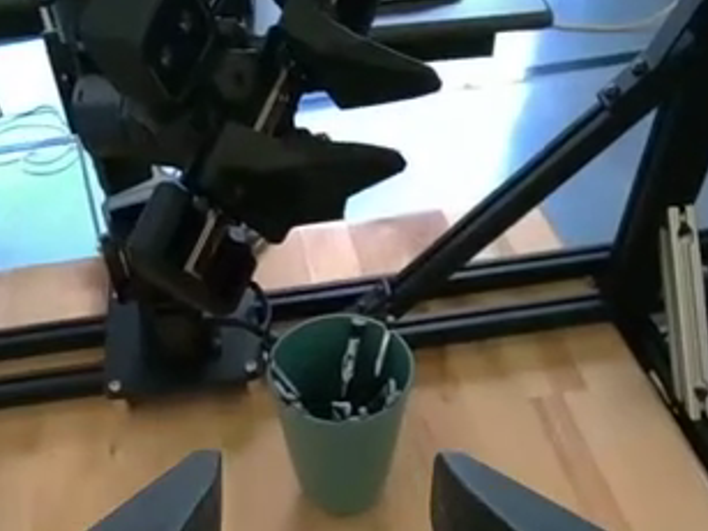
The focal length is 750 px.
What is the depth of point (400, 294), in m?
0.561
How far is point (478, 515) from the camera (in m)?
0.086
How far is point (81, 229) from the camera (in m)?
2.115
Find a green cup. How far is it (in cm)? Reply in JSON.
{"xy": [337, 449], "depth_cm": 44.1}
